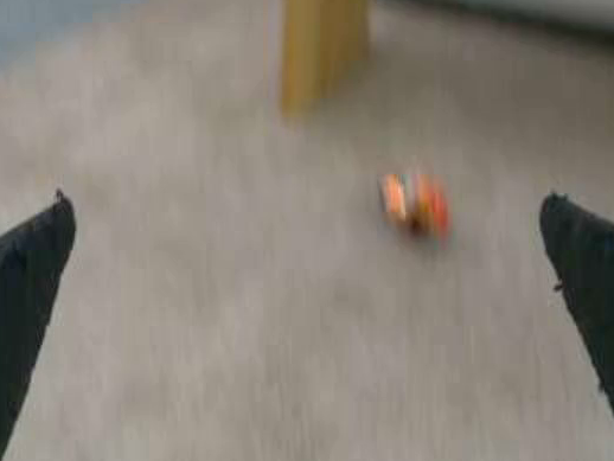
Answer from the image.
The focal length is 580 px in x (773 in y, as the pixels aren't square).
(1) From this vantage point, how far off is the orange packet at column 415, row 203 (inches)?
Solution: 28.4 in
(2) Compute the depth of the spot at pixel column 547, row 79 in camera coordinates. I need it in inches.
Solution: 45.4 in
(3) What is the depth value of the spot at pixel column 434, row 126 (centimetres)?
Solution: 98.1 cm
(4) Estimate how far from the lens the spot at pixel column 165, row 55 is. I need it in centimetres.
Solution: 112.8 cm
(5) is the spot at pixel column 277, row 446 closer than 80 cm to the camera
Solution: yes
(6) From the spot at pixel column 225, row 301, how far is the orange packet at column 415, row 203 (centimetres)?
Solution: 25.3 cm
